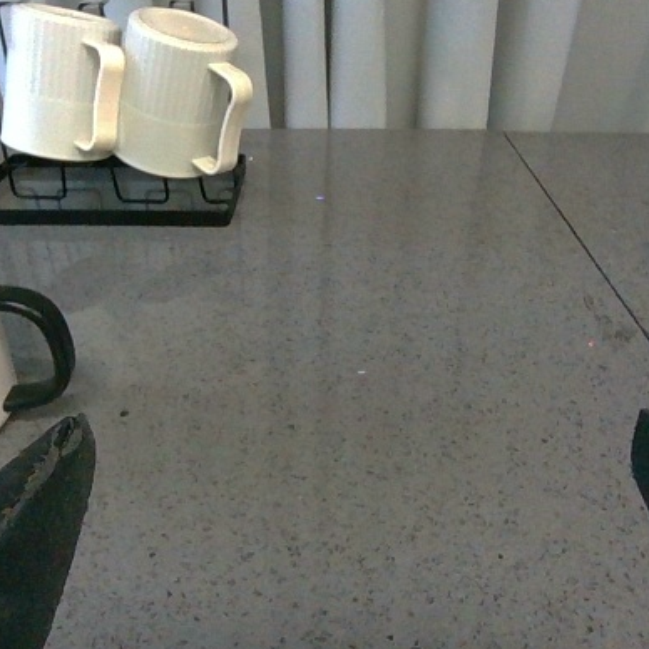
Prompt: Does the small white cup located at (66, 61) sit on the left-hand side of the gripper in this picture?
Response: yes

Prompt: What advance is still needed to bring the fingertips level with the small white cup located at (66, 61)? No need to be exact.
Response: 0.36 meters

